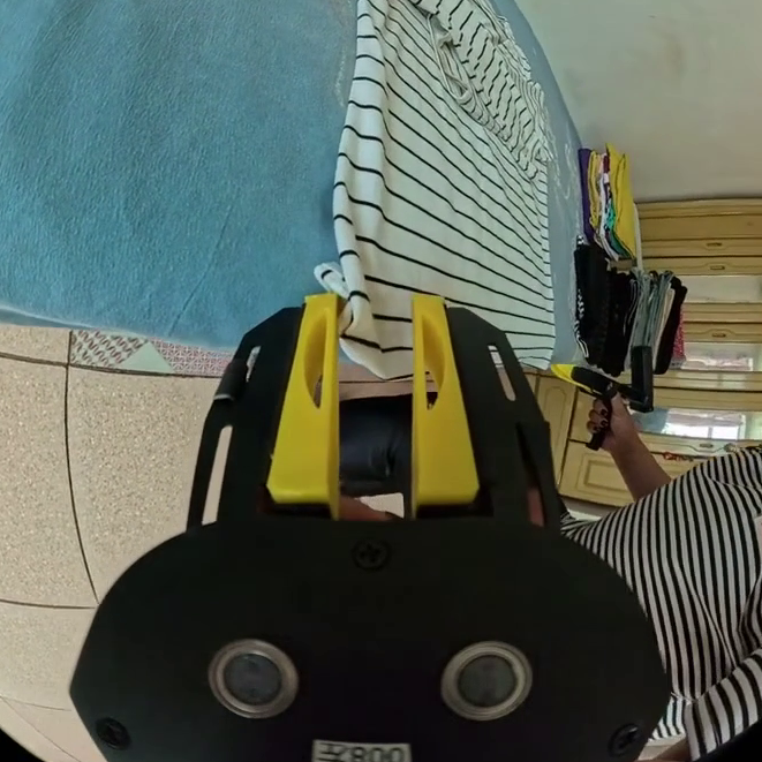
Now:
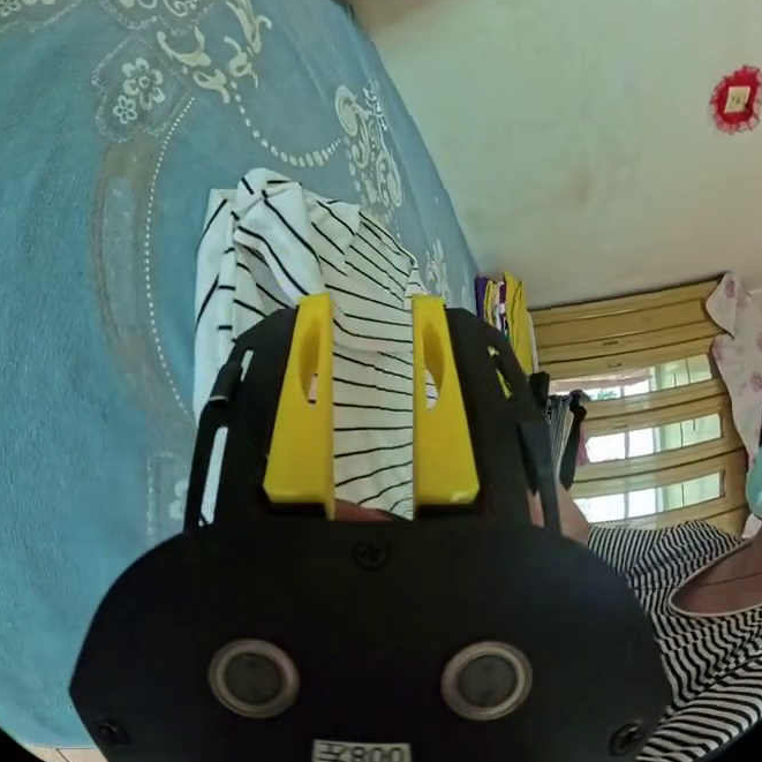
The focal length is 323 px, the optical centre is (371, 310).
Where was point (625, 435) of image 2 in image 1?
[723, 346]
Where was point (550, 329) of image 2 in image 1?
[655, 222]
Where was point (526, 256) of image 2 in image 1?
[629, 133]
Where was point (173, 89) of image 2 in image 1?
out of view
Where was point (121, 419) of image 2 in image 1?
[326, 17]
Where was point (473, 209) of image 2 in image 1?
[572, 74]
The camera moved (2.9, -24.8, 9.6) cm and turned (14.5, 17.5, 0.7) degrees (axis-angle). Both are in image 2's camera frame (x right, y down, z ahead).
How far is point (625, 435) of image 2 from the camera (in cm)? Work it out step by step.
Same point in image 1: (723, 346)
Lens distortion: too large to triangulate
Estimated depth ≈ 161.1 cm
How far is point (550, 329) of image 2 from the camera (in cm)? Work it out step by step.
Same point in image 1: (655, 222)
Lens distortion: too large to triangulate
Estimated depth ≈ 204.3 cm
